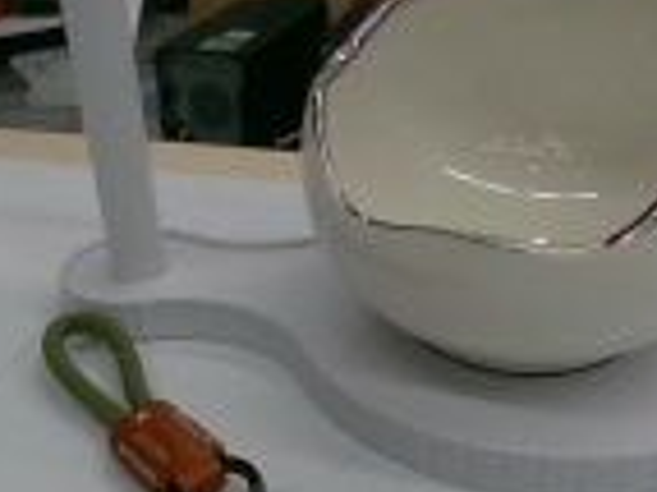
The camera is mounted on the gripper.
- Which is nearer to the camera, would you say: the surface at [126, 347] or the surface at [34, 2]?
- The surface at [126, 347] is closer to the camera.
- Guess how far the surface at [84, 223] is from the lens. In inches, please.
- Close to 16.9 inches.
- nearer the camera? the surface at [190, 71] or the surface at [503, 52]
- Pretty sure it's the surface at [503, 52].
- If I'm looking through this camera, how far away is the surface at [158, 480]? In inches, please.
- Maybe 10.4 inches.
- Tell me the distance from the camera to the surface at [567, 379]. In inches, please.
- 11.5 inches.
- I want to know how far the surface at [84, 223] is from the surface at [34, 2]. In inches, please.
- 105.0 inches or so.
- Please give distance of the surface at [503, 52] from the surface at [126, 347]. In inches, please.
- It comes to 6.1 inches.
